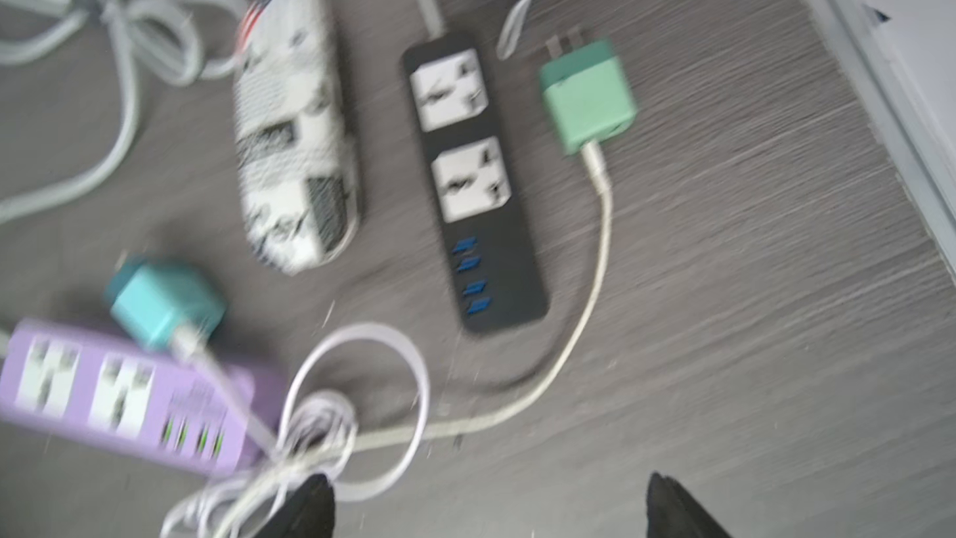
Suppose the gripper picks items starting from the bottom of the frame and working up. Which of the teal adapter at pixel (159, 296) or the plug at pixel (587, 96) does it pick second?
the plug
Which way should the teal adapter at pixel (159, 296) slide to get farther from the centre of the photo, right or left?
left
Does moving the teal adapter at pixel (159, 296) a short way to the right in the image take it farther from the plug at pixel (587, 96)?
no
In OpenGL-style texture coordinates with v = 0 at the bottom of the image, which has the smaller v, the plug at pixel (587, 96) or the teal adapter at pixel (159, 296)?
the teal adapter
